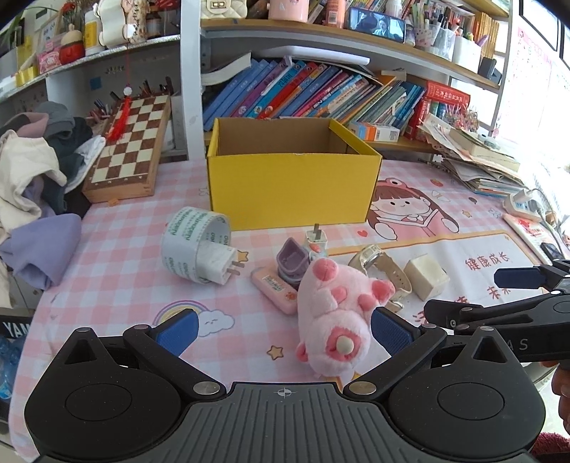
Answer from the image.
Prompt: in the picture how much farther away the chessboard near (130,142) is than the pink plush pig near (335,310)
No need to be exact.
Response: It's 227 mm farther away.

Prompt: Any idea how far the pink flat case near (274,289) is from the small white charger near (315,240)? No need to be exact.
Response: Just about 89 mm.

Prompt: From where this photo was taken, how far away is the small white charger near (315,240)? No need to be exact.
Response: Maybe 336 mm.

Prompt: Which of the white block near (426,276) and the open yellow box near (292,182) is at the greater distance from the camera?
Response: The open yellow box is more distant.

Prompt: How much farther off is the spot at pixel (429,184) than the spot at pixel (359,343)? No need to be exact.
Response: Looks like 376 mm.

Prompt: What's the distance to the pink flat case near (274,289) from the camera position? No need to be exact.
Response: Its depth is about 284 mm.

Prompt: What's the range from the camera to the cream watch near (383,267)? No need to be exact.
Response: About 334 mm.

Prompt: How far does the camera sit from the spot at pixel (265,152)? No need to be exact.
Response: I'd estimate 522 mm.

